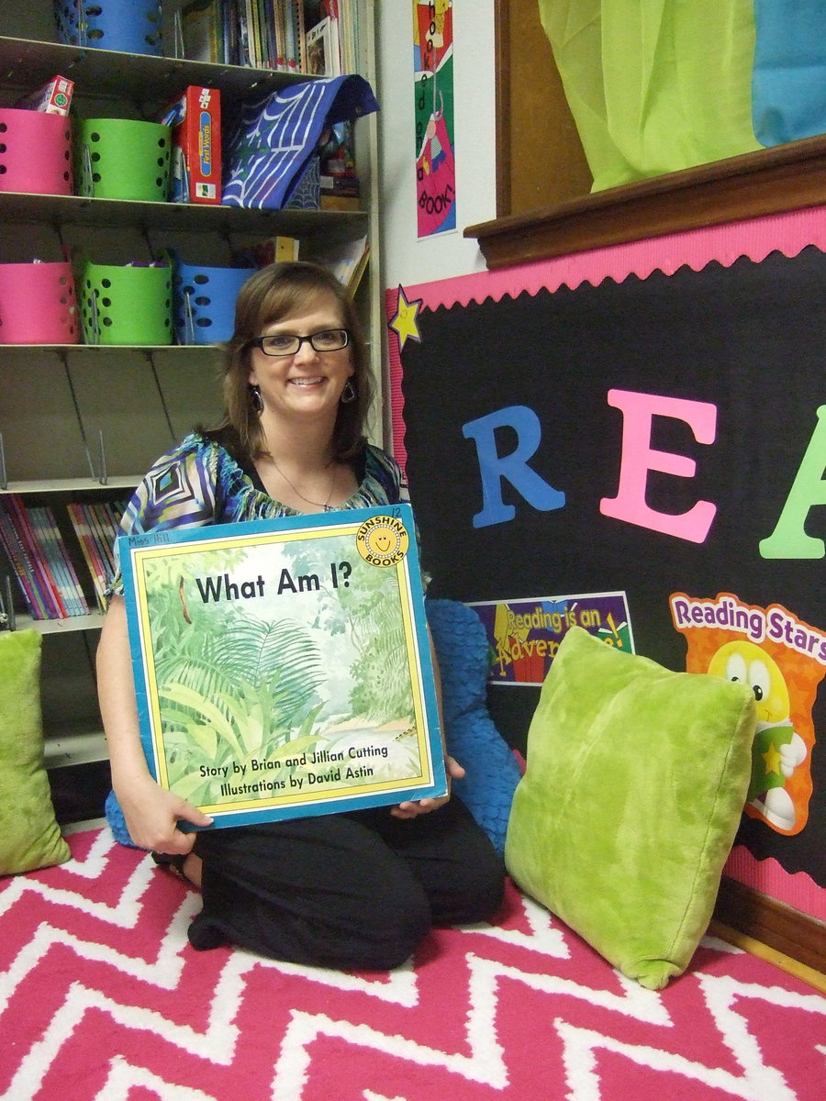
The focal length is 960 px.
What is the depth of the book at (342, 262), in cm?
220.7
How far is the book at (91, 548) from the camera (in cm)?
210.4
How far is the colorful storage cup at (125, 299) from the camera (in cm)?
199.2
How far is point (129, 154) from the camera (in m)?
1.94
